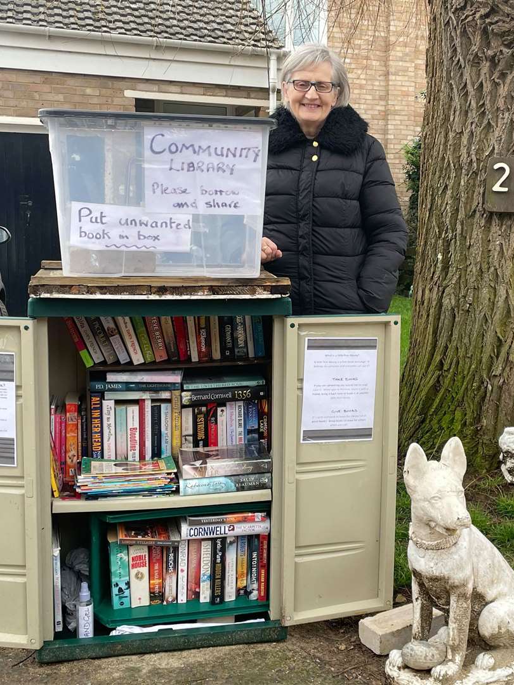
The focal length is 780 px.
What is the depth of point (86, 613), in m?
2.891
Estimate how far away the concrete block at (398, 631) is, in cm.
285.9
